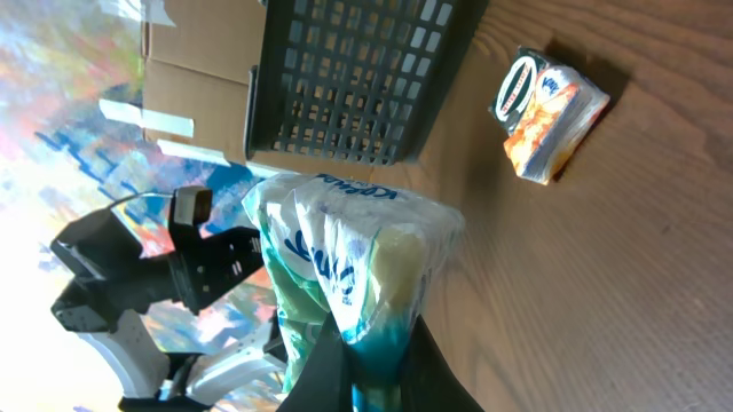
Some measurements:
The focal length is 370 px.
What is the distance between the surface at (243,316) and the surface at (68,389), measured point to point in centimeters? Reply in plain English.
The distance separating the surface at (243,316) and the surface at (68,389) is roughly 79.6 centimetres.
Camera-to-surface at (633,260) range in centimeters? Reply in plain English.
From where the picture was taken, the surface at (633,260) is about 20.0 centimetres away.
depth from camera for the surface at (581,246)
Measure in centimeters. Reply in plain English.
From where the picture was taken, the surface at (581,246) is about 23.7 centimetres away.
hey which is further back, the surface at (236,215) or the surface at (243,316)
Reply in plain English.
Seen from the camera, of the surface at (236,215) and the surface at (243,316) the further one is the surface at (243,316).
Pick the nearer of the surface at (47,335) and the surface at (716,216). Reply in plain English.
Looking at the surface at (47,335) and the surface at (716,216), what sits nearer the lens is the surface at (716,216).
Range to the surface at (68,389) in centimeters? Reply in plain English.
Along the camera's viewing axis, the surface at (68,389) is 141.8 centimetres out.
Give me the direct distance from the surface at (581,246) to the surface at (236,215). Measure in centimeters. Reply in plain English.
Straight-line distance, the surface at (581,246) to the surface at (236,215): 98.7 centimetres.
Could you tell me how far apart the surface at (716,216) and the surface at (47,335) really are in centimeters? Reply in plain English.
Going straight from the surface at (716,216) to the surface at (47,335) covers 172.9 centimetres.
